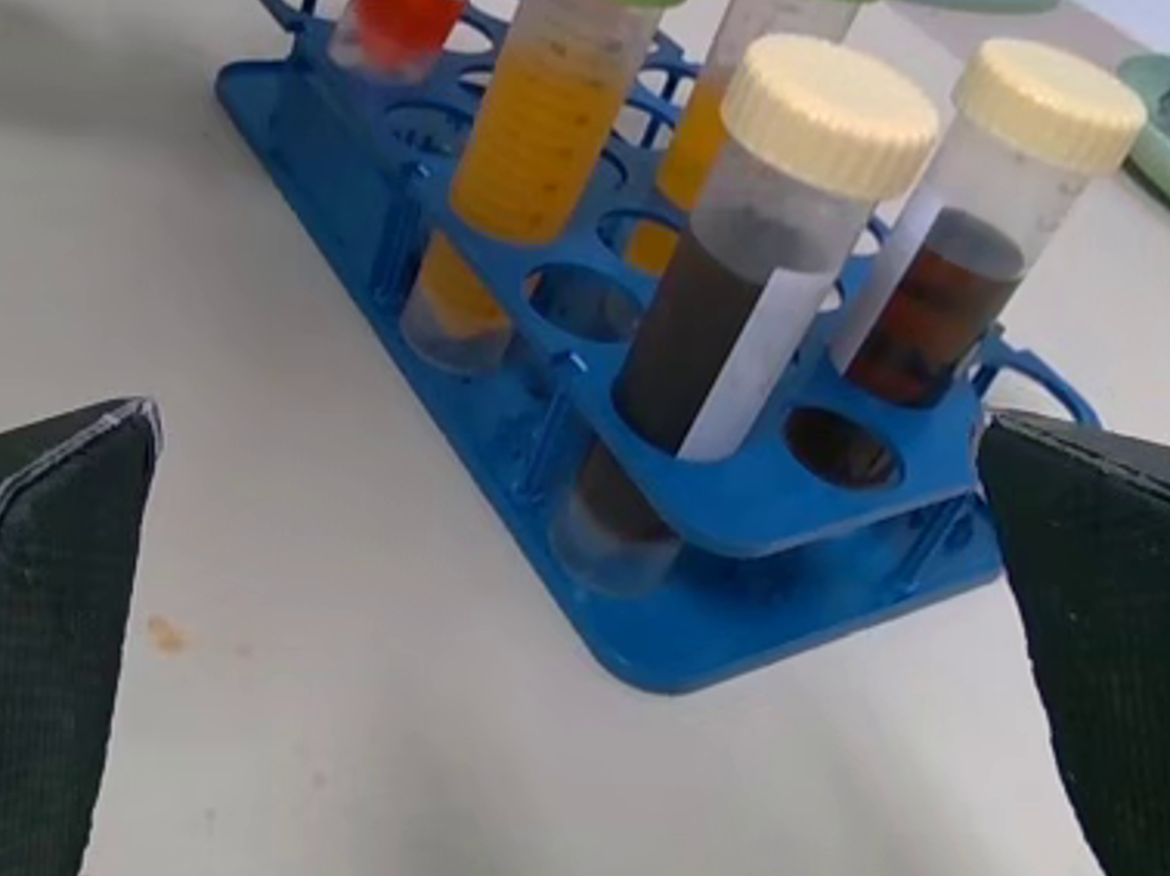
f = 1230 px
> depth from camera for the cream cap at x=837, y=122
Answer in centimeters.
about 19.4 centimeters
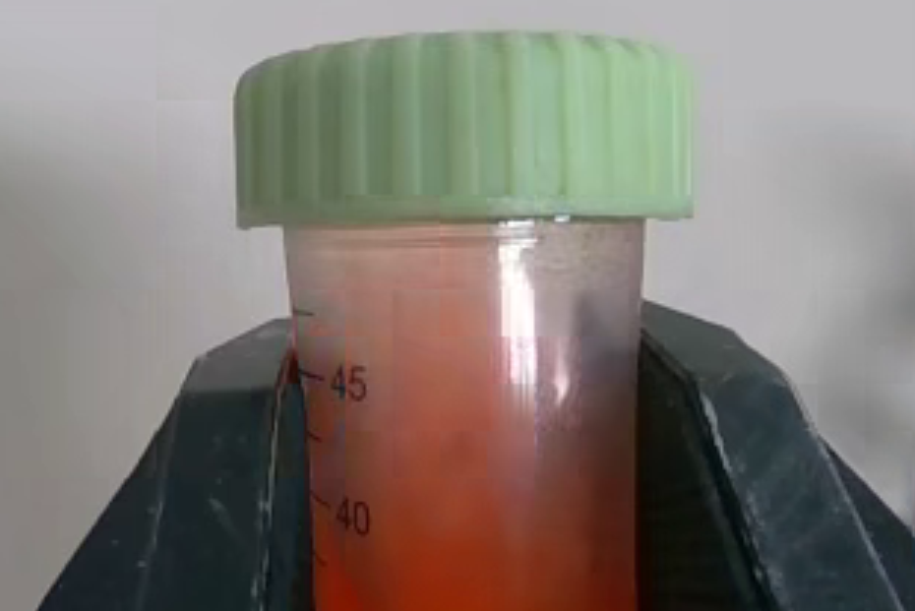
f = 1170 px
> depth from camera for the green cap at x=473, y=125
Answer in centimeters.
about 7.6 centimeters
